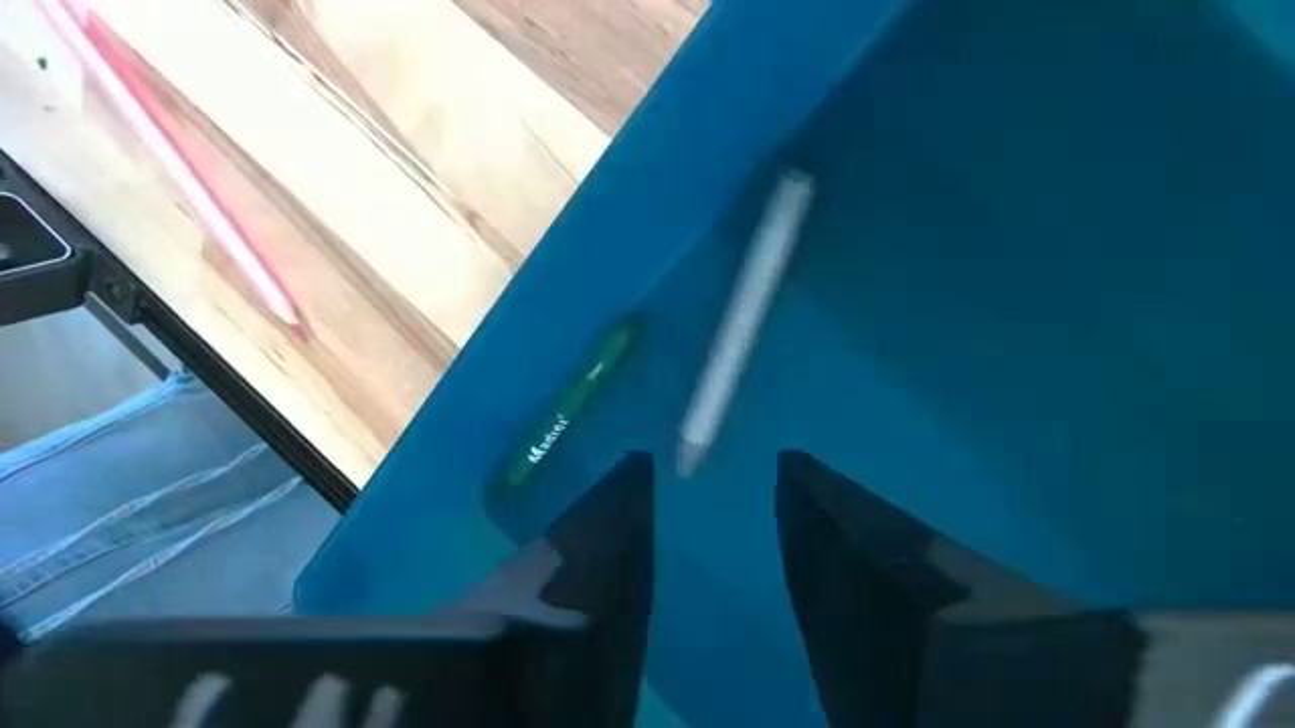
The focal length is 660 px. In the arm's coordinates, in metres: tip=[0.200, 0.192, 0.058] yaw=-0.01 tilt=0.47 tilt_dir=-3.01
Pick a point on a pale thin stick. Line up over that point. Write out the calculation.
Pale thin stick: pixel (743, 320)
Going straight down, the gripper lands at: (823, 343)
Gap right in the image ~ -0.019 m
Gap up in the image ~ 0.005 m
Image right, in the arm's axes = (cos(yaw), sin(yaw)) = (cos(-0.01), sin(-0.01)) = (1.000, -0.010)
Image up, in the arm's axes = (-sin(yaw), cos(yaw)) = (0.010, 1.000)
Move = gap right * image right + gap up * image up = -0.019 * (1.000, -0.010) + 0.005 * (0.010, 1.000) = (-0.019, 0.005) m
Target = tip + move = (0.200, 0.192) + (-0.019, 0.005) = (0.181, 0.197) m
Distance to move = sqrt((-0.019)**2 + 0.005**2) = 0.01965 m
Lined up before moving (within 0.02 m)? 0.01965 < 0.02, so yes
